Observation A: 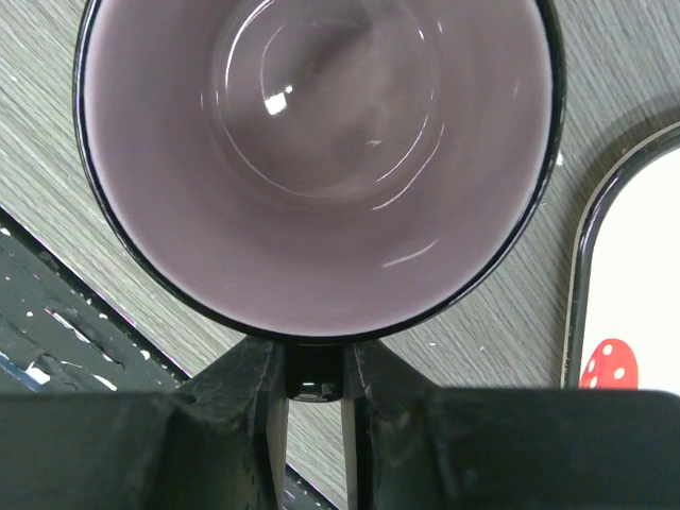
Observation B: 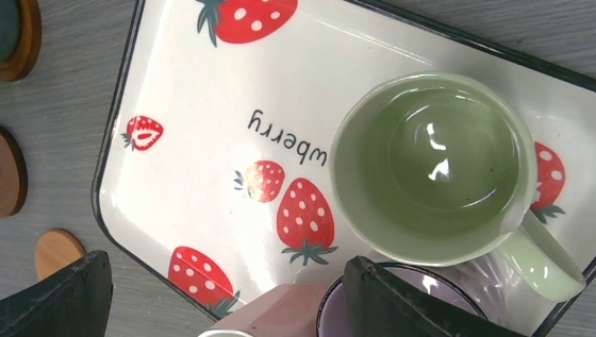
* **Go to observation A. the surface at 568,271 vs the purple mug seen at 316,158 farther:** The surface at 568,271.
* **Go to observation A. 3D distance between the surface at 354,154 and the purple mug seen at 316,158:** 14 mm.
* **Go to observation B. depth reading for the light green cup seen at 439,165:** 294 mm.
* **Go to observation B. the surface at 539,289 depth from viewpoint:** 213 mm.
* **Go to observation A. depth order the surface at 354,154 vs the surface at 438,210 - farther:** The surface at 354,154.
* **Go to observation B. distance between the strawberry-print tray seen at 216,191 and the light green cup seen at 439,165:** 170 mm.
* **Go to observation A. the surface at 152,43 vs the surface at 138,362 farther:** The surface at 138,362.
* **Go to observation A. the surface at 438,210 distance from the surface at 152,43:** 79 mm.
